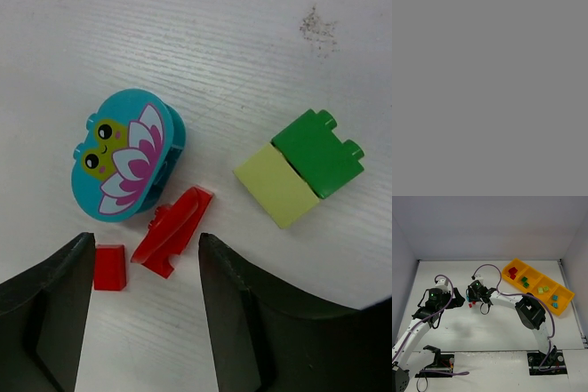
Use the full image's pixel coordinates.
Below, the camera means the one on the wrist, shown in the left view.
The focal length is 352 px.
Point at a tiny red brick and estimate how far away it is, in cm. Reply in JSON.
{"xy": [110, 266], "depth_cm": 19.0}
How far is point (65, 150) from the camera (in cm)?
20.0
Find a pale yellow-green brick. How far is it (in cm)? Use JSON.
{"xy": [275, 188], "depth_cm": 14.2}
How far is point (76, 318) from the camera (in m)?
0.117
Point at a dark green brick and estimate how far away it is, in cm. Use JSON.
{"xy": [317, 152], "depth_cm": 13.6}
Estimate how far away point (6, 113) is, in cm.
21.0
